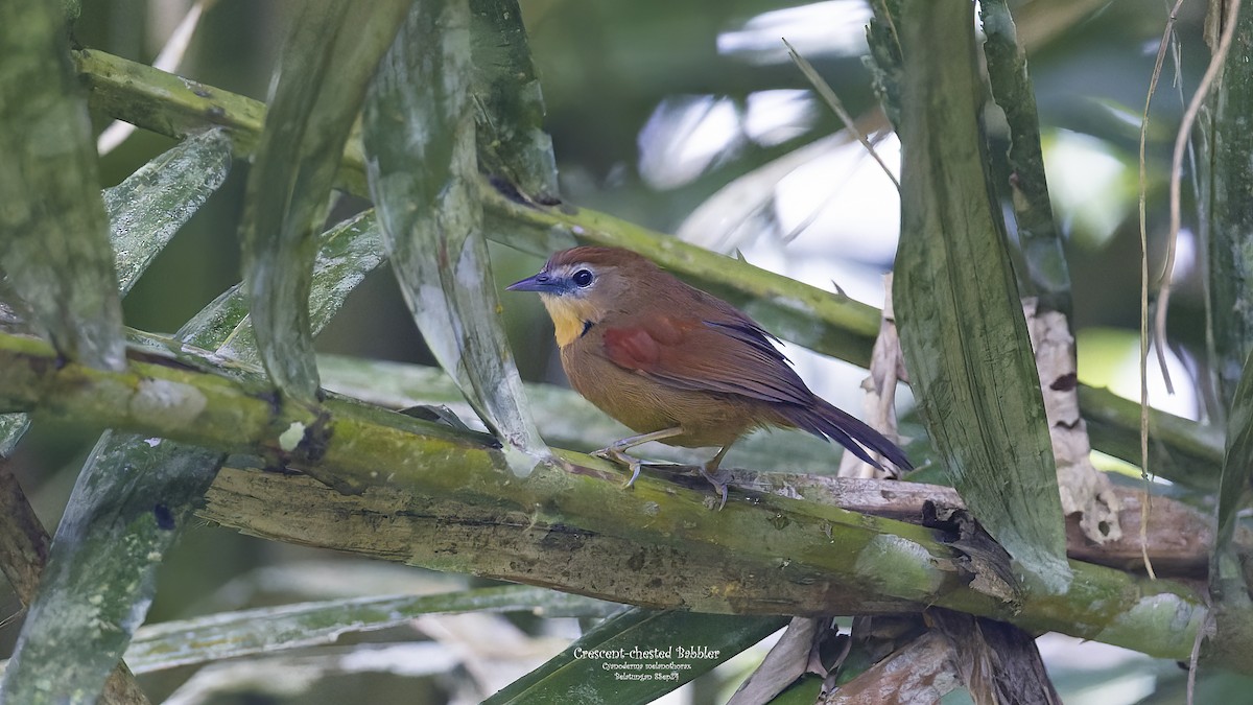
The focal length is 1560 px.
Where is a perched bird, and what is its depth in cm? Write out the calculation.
Pixel: (678, 360)
Edge pixels: (520, 281), (911, 466)
Span in the image = sqrt((911 - 520)^2 + (466 - 281)^2) = 433 px
True span: about 15.3 cm
Depth = focal length * true span / span in the image = 1560 * 15.3 / 433 = 55.1 cm
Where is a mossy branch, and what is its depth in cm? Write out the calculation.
Pixel: (669, 253)
Edge pixels: (81, 68), (1213, 454)
Span in the image = sqrt((1213 - 81)^2 + (454 - 68)^2) = 1196 px
True span: about 41.4 cm
Depth = focal length * true span / span in the image = 1560 * 41.4 / 1196 = 54.0 cm
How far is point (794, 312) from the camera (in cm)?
55.3
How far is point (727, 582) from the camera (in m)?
0.451
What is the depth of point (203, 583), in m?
0.697
